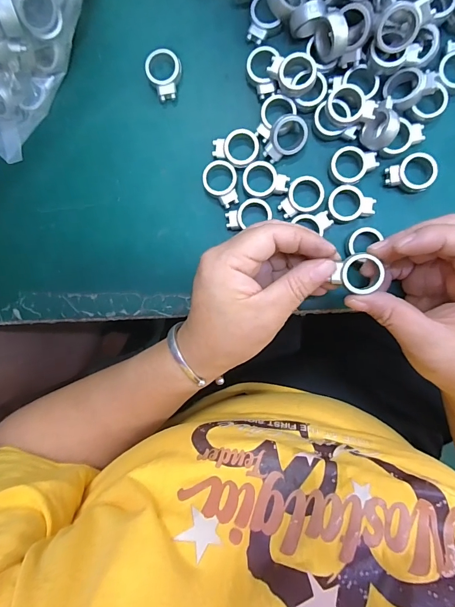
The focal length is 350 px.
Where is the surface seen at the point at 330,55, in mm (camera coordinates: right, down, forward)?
(71, -170, 239)

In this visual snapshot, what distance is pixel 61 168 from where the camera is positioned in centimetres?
27.6

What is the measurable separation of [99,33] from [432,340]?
0.321 meters

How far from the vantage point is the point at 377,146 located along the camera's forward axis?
250mm

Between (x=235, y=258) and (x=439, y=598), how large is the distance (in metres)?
0.190

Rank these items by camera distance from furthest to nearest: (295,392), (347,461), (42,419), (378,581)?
(295,392) > (42,419) > (347,461) > (378,581)

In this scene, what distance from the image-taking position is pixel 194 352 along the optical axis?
22.6cm

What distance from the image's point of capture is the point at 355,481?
19.3 centimetres

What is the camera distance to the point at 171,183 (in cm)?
26.8

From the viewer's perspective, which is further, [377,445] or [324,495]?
[377,445]

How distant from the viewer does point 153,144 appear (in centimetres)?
26.8

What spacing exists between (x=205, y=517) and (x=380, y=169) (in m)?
0.254

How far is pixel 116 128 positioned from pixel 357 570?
32.0 cm

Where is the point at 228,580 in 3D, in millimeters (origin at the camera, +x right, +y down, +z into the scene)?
(0, 127, 161)

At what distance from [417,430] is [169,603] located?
317 millimetres

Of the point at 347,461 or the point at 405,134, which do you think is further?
the point at 405,134

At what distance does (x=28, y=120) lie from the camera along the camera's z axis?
0.875 feet

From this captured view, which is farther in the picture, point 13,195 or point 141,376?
point 13,195

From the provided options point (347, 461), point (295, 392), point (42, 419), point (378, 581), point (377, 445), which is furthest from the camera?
point (295, 392)

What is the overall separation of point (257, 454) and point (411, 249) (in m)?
0.146

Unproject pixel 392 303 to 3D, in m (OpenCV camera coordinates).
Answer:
(0.103, 0.000, 0.219)

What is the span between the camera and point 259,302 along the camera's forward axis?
0.211 metres

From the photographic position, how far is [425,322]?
0.700ft
